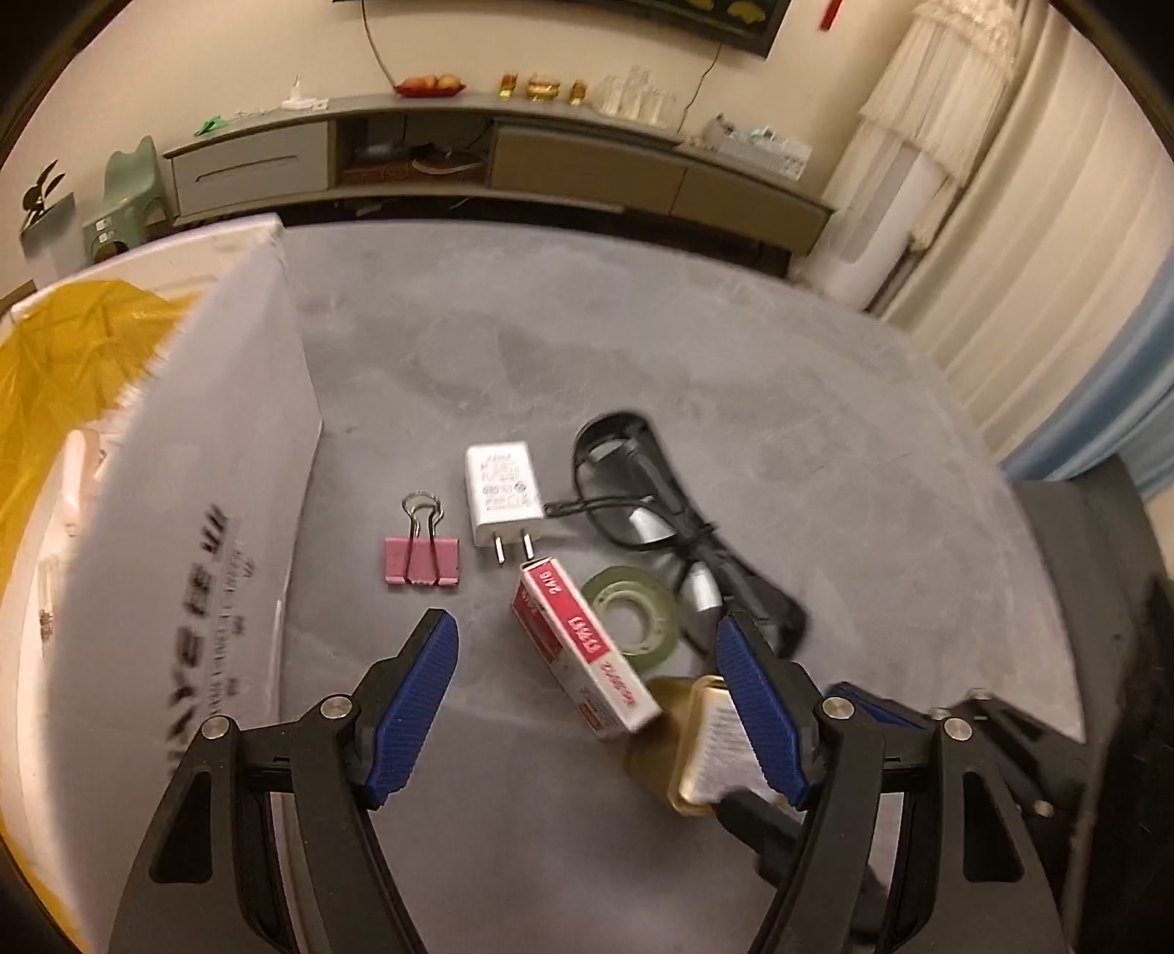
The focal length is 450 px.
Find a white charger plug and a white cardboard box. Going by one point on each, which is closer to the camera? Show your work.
White charger plug: at (502, 500), depth ≈ 19.2 cm
White cardboard box: at (220, 470), depth ≈ 10.5 cm
Compare the depths: 10.5 < 19.2
Answer: white cardboard box
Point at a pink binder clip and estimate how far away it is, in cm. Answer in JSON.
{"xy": [422, 561], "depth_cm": 18.1}
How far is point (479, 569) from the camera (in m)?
0.195
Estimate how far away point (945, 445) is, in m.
0.374
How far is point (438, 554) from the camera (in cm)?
18.2
